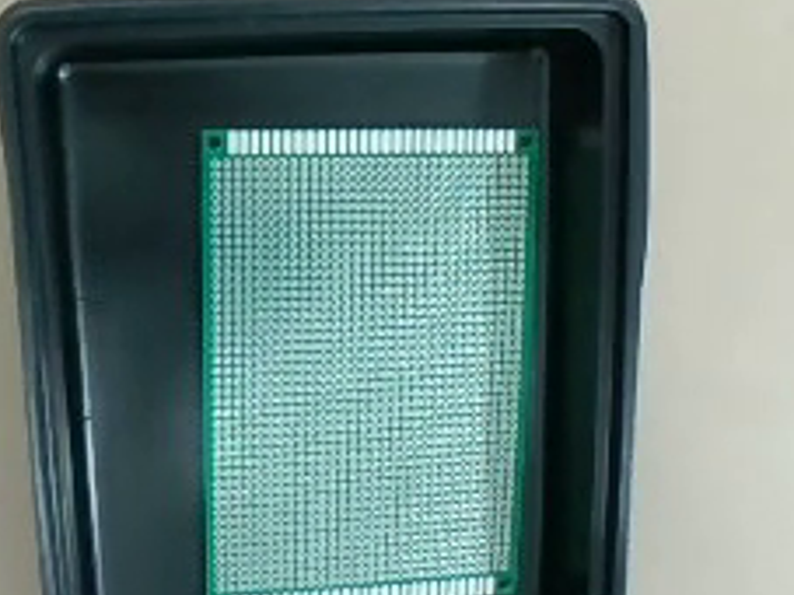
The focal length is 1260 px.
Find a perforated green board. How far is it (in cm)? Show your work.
Position in the image: (369, 257)
Edges: (204, 374), (533, 374)
Span in the image = 533 - 204 = 329 px
Actual span ≈ 8.0 cm
Distance from the camera = focal length × actual span / span in the image = 1260 × 8.0 / 329 = 30.6 cm
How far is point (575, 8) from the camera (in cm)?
26.0
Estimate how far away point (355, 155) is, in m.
0.285
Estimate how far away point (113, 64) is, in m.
0.268
